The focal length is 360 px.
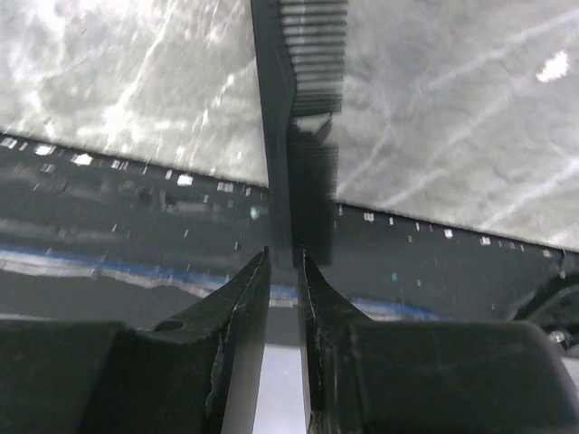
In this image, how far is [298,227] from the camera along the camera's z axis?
16.0cm

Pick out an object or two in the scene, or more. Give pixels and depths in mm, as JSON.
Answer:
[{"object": "slim black comb", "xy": [303, 81], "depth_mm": 117}]

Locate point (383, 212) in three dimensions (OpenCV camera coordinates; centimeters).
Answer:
(3.9, -0.1, 15.8)

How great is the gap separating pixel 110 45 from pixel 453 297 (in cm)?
19.9

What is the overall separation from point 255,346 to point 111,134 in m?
0.092

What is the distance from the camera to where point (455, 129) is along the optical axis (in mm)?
132

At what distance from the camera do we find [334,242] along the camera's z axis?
6.60 inches

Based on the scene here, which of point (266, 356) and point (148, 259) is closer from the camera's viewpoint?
point (148, 259)

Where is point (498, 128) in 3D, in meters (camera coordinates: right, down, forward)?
(0.076, -0.032, 0.132)

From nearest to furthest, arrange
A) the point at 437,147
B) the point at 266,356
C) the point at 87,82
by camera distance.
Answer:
the point at 87,82 → the point at 437,147 → the point at 266,356

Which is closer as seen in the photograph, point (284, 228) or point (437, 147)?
point (437, 147)

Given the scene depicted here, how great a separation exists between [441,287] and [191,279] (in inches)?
5.26

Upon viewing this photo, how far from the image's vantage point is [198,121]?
0.127m

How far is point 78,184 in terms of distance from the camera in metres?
0.142

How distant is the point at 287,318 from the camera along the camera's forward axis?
0.665 ft

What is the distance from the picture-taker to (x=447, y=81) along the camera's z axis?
0.119 m

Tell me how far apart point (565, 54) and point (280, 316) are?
170 millimetres

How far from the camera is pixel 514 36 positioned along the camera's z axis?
0.362 ft
